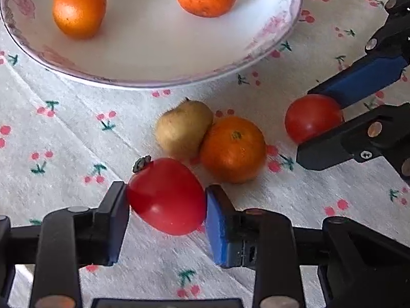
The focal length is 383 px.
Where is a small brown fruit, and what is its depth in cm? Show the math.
Pixel: (183, 128)
Endpoints: (158, 117), (203, 138)
Size in pixels = √((203 - 158)² + (138 - 117)²) = 50 px
Physical size ≈ 2.3 cm
Distance = focal length · physical size / size in pixels = 383 · 2.3 / 50 = 17.6 cm
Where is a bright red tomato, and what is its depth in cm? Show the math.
Pixel: (167, 203)
Endpoints: (141, 169), (199, 228)
Size in pixels = √((199 - 141)² + (228 - 169)²) = 83 px
Physical size ≈ 3.4 cm
Distance = focal length · physical size / size in pixels = 383 · 3.4 / 83 = 15.7 cm
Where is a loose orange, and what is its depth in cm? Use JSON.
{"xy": [232, 148], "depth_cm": 16.6}
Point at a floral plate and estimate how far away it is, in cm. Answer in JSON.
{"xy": [282, 14], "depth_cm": 20.2}
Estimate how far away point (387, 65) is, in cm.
15.5
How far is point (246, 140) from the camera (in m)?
0.168
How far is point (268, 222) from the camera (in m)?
0.100
